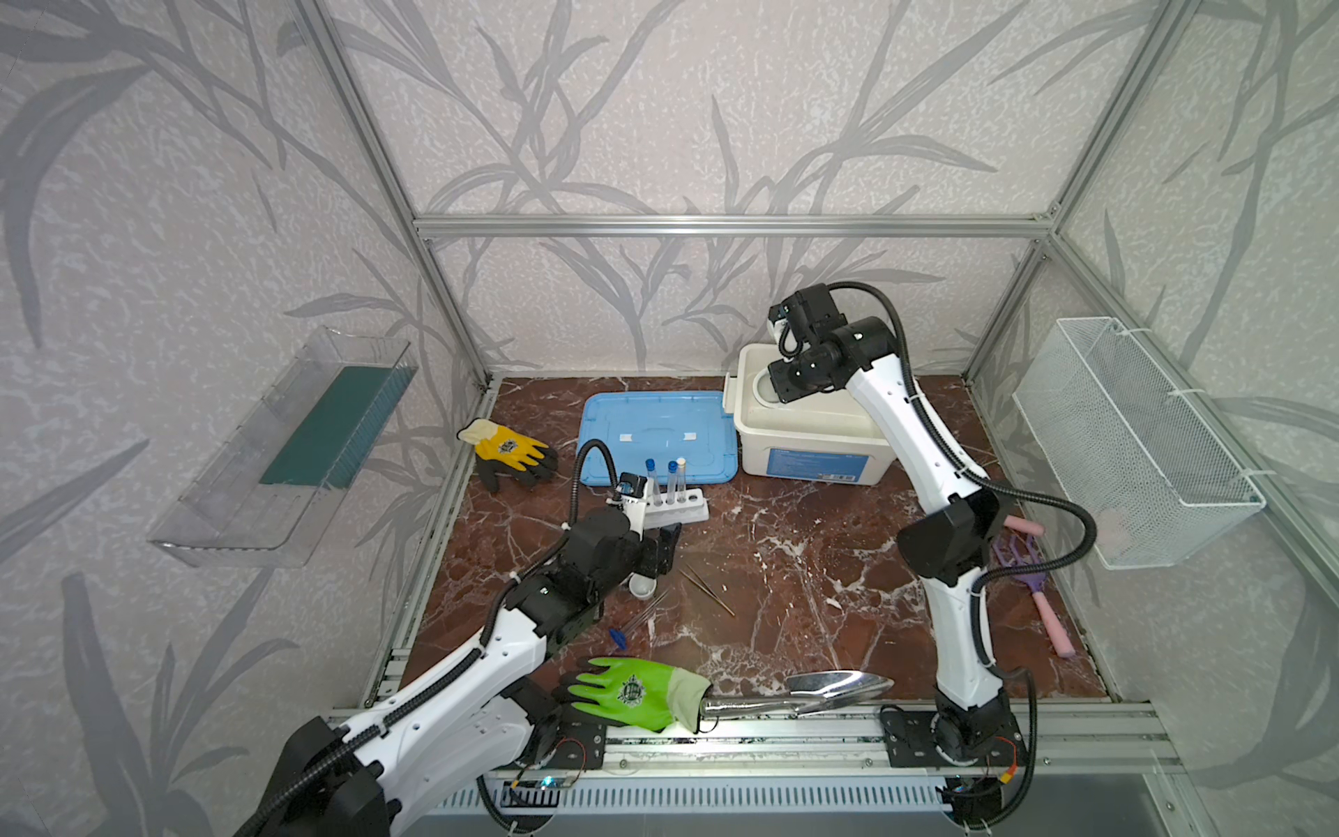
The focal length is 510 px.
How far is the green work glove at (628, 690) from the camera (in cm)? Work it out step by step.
Edge pixels: (557, 675), (700, 706)
Actual size ~ 22.9 cm
Size in the image = sqrt((700 - 557)**2 + (706 - 675)**2) = 146 px
Distance = focal length * actual size / size in the image = 510 * 22.9 / 146 = 80.0 cm
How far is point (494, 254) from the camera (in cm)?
103.8
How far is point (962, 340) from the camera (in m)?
1.224
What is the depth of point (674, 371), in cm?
129.1
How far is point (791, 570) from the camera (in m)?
0.932
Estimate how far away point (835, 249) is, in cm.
104.2
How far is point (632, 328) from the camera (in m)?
1.197
